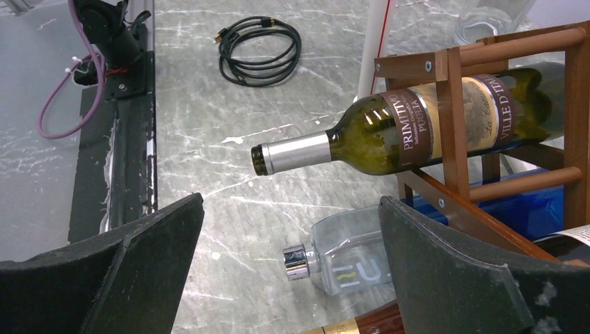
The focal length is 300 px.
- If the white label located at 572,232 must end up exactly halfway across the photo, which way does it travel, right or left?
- Left
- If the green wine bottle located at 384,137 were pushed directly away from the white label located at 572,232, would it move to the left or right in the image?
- Left
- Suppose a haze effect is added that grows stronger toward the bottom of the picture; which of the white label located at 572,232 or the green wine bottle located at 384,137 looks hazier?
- The white label
